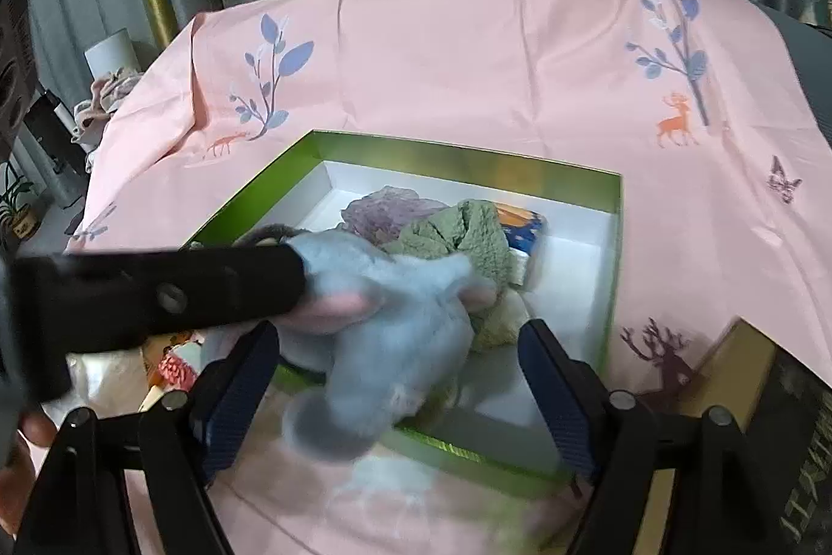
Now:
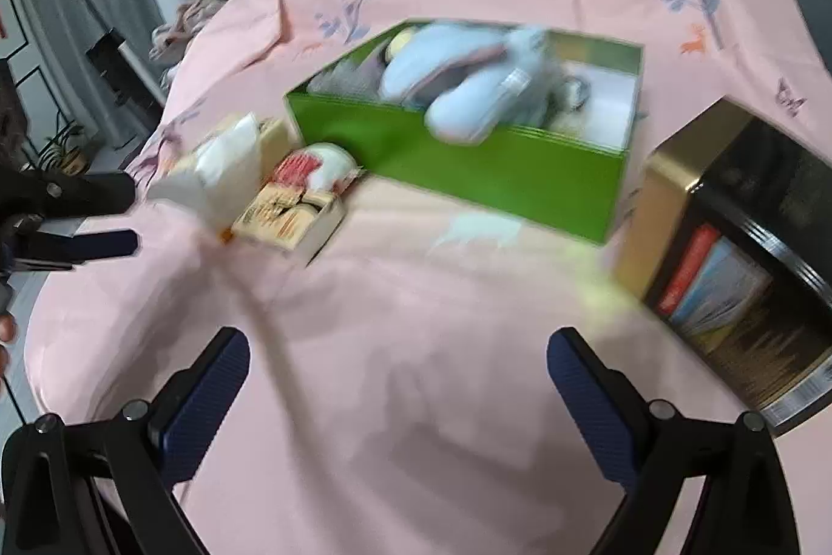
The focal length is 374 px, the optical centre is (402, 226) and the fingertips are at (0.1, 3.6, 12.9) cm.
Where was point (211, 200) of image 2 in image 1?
[96, 406]
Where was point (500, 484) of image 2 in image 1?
out of view
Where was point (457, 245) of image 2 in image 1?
[359, 498]
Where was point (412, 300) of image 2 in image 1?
out of view
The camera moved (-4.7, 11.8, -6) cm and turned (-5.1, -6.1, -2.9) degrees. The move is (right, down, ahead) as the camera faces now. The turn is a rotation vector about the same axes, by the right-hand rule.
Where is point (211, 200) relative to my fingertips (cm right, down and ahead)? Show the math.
In image 1: (96, 406)
Lens distortion: too large to triangulate
Estimated depth ~ 25.3 cm
Right of the camera ~ -14.3 cm
Down from the camera ~ -2.0 cm
From the fingertips = (right, down, depth) - fingertips = (-14.3, -2.0, 25.3) - (0.1, 3.6, 12.9) = (-14.4, -5.6, 12.4) cm
If I closed now, would that point be between the fingertips? no
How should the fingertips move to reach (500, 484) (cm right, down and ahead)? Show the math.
In image 1: out of view, so can't triangulate
Estimated depth ~ 12.8 cm
Right of the camera ~ 4.2 cm
Down from the camera ~ 11.1 cm
From the fingertips = (right, down, depth) - fingertips = (4.2, 11.1, 12.8) - (0.1, 3.6, 12.9) = (4.1, 7.5, -0.1) cm
If I closed now, would that point be between the fingertips? no
